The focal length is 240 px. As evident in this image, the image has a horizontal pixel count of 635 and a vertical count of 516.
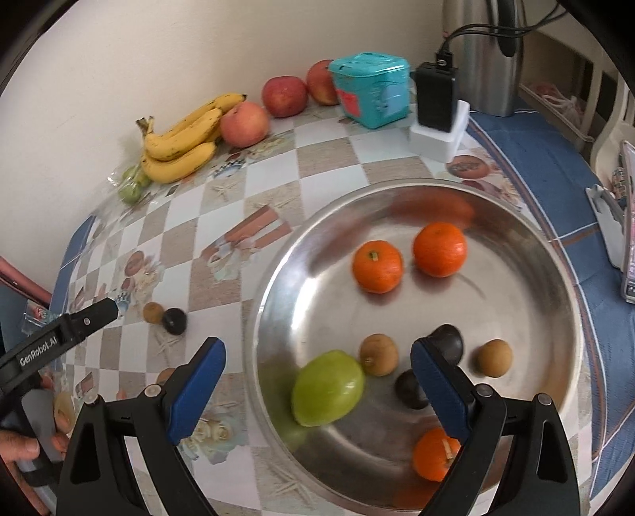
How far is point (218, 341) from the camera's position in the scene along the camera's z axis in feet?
0.340

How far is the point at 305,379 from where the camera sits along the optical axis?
13.7 cm

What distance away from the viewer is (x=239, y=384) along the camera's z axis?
0.578ft

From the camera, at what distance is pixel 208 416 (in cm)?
16.9

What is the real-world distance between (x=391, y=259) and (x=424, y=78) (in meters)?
0.174

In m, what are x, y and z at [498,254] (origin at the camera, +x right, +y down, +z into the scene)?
(0.146, -0.015, 0.155)

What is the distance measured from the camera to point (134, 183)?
34.8cm

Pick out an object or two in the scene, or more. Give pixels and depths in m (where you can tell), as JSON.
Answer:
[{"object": "steel bowl", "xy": [556, 302]}, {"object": "green fruit", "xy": [328, 387], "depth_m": 0.130}, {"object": "charger block", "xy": [437, 99], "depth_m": 0.164}]

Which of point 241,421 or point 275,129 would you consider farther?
point 275,129

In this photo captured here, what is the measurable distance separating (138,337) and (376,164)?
1.109ft

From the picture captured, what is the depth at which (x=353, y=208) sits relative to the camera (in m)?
0.182

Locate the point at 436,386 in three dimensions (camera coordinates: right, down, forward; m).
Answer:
(0.048, 0.045, 0.080)

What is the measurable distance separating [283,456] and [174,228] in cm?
29.4

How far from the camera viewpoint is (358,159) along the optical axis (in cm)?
24.4

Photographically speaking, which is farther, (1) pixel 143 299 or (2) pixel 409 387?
(1) pixel 143 299

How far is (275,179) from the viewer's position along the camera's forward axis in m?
0.263

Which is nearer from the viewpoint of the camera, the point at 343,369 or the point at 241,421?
the point at 343,369

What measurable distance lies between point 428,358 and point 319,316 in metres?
0.102
